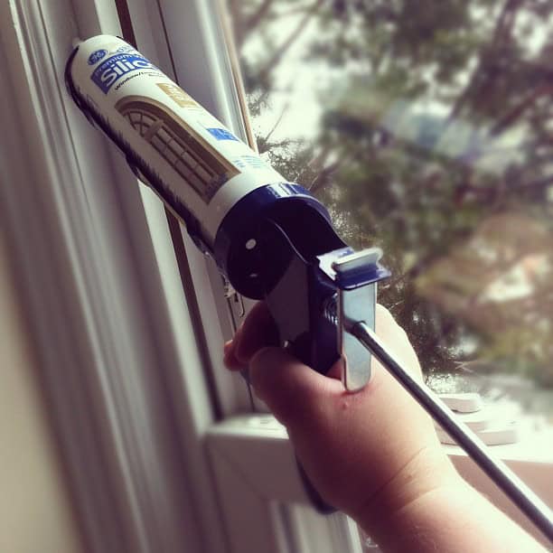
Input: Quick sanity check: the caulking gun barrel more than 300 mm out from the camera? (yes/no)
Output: yes
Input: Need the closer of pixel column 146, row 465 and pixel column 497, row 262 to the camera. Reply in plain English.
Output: Of pixel column 146, row 465 and pixel column 497, row 262, nearest the camera position is pixel column 497, row 262.
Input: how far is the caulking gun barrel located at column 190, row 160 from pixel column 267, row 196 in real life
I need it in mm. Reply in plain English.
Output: The Euclidean distance from pixel column 267, row 196 to the caulking gun barrel located at column 190, row 160 measures 58 mm.
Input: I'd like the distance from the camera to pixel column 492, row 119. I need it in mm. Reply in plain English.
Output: The camera is separated from pixel column 492, row 119 by 567 mm.
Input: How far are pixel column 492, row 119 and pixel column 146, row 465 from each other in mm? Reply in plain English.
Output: The 3D distance between pixel column 492, row 119 and pixel column 146, row 465 comes to 321 mm.
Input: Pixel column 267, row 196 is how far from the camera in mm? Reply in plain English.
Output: Pixel column 267, row 196 is at a depth of 525 mm.
